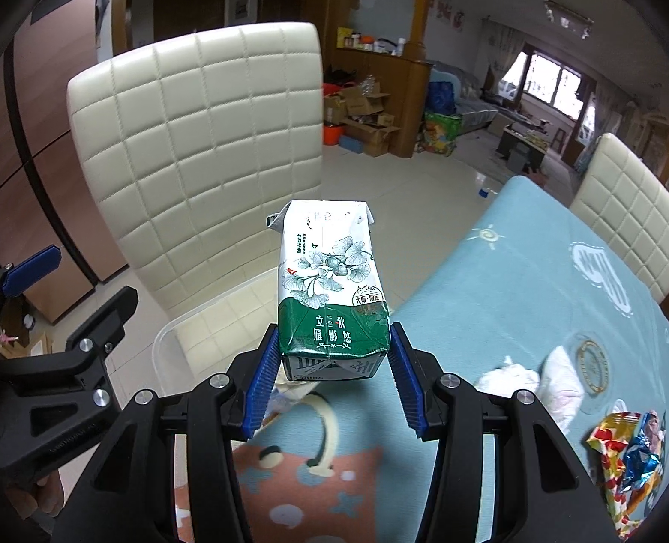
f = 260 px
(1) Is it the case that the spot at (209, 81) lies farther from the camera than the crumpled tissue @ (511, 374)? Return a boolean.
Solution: True
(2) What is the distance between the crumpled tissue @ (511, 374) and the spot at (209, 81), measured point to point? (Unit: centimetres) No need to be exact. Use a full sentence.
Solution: The direct distance between the crumpled tissue @ (511, 374) and the spot at (209, 81) works out to 45 centimetres.
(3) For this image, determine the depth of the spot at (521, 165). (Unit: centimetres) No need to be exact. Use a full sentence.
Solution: The spot at (521, 165) appears at a camera distance of 220 centimetres.
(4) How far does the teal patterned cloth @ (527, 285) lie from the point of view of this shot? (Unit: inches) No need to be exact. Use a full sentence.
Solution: From the viewpoint of this photo, the teal patterned cloth @ (527, 285) is 8 inches away.
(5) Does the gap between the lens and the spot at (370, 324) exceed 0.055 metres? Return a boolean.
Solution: True
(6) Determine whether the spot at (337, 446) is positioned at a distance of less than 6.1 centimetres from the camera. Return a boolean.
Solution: False
